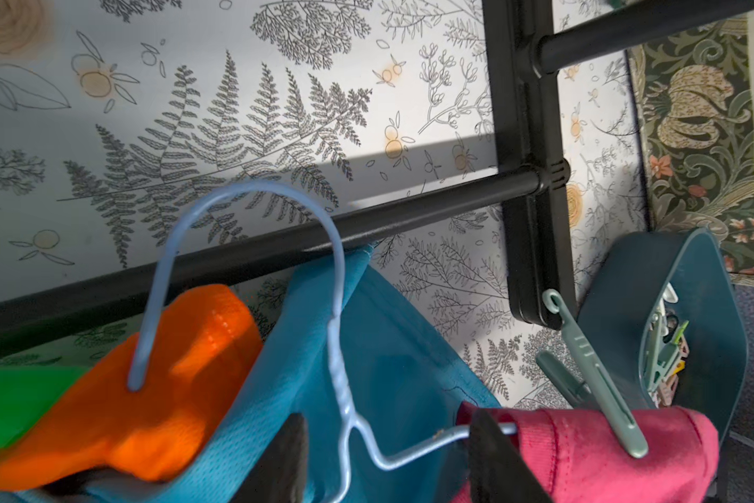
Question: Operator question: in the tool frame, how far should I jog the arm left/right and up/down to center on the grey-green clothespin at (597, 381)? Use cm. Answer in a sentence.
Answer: It's 10.5 centimeters right and 5.7 centimeters down.

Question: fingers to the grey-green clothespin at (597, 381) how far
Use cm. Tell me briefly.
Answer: 13.5 centimeters away.

